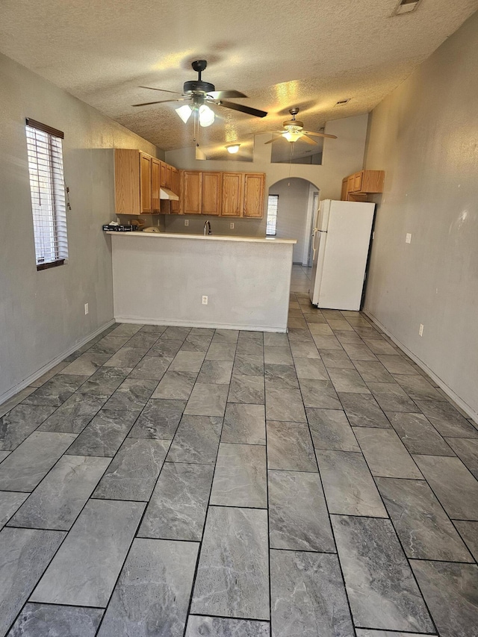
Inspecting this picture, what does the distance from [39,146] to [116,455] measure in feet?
8.37

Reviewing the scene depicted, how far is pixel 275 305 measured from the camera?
4875 millimetres

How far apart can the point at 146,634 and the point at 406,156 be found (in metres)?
5.10

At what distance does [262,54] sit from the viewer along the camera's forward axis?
3.38 meters

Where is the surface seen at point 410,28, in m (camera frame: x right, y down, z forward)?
(1.48, -2.51, 3.45)

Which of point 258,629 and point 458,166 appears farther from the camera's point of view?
point 458,166

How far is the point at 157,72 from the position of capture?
11.4ft

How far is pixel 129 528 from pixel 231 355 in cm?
238

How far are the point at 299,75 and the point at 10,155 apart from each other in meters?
2.92

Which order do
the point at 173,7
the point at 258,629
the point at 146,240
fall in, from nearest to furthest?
1. the point at 258,629
2. the point at 173,7
3. the point at 146,240

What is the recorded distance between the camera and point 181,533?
5.84 feet

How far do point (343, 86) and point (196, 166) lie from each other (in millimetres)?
3353

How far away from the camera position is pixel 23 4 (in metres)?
2.16

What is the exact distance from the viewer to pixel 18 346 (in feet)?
10.1

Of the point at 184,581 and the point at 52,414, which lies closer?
the point at 184,581

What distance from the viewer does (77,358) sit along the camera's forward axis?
12.5 feet

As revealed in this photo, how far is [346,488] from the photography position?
213cm

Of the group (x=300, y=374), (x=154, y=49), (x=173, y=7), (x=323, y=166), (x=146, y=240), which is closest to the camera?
(x=173, y=7)

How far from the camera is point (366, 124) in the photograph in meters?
6.76

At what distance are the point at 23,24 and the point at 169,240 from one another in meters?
2.61

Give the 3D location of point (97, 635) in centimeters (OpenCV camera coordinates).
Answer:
(-48, 107, 134)

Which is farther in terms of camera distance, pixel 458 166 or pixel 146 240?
pixel 146 240

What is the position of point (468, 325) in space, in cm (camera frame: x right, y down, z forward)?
(180, 6, 312)
